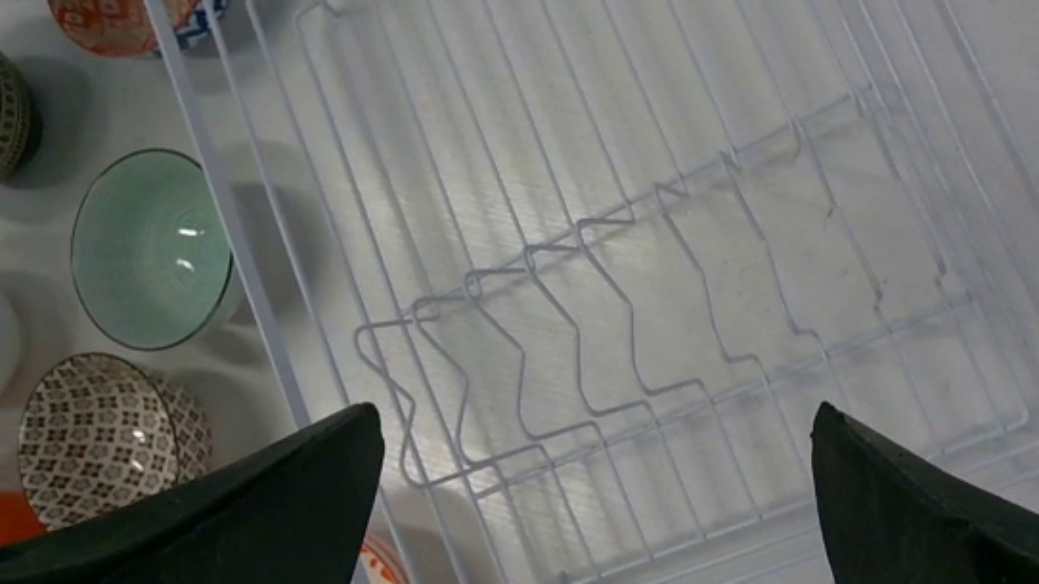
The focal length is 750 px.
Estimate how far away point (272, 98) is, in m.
0.464
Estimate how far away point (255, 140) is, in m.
0.456
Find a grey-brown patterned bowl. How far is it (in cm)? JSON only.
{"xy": [113, 435], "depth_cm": 45.4}
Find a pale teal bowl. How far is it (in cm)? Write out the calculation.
Pixel: (155, 278)
Opposite edges: (117, 162), (178, 344)
Size in the image = sqrt((178 - 117)**2 + (344 - 162)**2) = 192 px
True size ~ 11.1 cm
Depth = focal length * true size / size in the image = 750 * 11.1 / 192 = 43.4 cm
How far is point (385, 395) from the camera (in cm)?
44.4
